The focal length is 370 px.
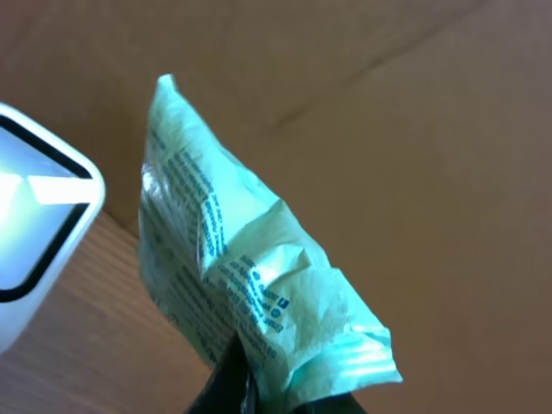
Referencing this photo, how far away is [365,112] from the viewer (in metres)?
0.235

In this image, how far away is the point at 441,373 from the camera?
0.244 ft

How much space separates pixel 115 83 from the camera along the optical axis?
0.258 meters

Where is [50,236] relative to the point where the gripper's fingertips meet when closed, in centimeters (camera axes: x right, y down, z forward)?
(-12.6, -1.8, 11.2)

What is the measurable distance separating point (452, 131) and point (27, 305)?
0.863 ft

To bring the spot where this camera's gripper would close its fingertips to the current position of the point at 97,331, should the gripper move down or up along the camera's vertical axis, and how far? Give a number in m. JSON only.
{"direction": "down", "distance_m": 0.060}

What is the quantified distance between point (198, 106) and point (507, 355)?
369mm

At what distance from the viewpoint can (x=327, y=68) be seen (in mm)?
223

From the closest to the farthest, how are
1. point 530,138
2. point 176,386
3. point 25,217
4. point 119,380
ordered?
point 119,380 < point 25,217 < point 530,138 < point 176,386

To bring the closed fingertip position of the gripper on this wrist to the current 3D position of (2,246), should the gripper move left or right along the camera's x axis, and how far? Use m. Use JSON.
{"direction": "left", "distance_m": 0.141}

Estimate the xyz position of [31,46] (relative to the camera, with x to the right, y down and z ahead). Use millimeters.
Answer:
(-167, -109, 251)

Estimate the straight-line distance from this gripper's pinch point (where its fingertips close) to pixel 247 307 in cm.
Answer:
3.0

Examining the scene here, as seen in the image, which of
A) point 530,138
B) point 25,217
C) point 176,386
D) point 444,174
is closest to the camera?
point 25,217

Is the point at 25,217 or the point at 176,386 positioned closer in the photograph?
the point at 25,217

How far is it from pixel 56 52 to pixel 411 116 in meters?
0.239

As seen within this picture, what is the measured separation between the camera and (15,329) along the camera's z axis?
0.192 meters

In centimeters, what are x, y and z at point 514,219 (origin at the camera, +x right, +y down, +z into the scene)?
(17.0, 0.9, 26.4)

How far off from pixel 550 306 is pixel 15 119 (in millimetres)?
411

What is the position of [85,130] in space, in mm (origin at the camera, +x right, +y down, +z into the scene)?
(-147, -59, 287)

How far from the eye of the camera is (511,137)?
22.7 cm

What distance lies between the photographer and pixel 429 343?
80 mm

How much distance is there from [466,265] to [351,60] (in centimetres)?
19.1

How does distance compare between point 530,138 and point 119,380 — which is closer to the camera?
point 119,380

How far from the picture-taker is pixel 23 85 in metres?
0.272

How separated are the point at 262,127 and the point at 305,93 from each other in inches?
1.53

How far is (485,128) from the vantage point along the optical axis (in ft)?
0.742

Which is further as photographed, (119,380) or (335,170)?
(335,170)
